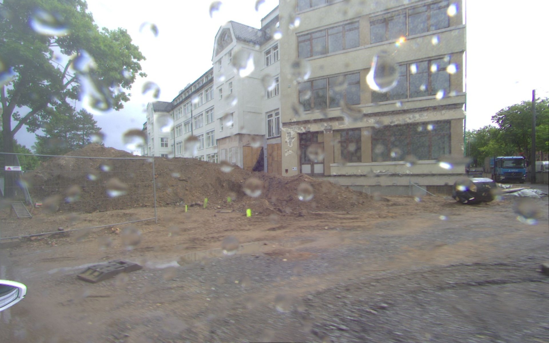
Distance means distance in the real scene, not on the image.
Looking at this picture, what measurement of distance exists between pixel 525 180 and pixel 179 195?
118ft

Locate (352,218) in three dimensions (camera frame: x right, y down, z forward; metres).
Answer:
(2.61, 1.34, 9.35)

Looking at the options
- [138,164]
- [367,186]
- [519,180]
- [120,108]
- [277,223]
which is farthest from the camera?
[519,180]

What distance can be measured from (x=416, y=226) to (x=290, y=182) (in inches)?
242

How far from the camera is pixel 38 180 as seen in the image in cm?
1651

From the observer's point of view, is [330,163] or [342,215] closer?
[342,215]

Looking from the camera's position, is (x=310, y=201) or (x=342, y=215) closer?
(x=342, y=215)

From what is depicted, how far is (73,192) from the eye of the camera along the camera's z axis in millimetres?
13988

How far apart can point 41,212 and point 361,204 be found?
12491 mm

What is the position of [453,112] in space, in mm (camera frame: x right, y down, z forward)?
(11767, -4081, 18533)

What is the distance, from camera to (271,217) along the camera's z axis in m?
9.61

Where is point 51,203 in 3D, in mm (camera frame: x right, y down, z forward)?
(-10989, 1269, 13839)

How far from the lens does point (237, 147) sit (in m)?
35.5

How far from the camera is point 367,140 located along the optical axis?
69.2 ft

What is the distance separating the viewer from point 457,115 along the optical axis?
60.5ft

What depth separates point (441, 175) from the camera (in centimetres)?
1897

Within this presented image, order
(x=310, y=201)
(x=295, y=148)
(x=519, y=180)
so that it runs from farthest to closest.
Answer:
(x=519, y=180)
(x=295, y=148)
(x=310, y=201)

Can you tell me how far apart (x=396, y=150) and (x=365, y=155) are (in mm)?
12081

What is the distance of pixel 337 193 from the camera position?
12200 millimetres

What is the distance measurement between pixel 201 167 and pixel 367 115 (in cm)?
1310

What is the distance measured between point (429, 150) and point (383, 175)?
3.42 metres

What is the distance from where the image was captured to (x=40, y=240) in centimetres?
645

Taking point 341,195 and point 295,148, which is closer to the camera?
point 341,195
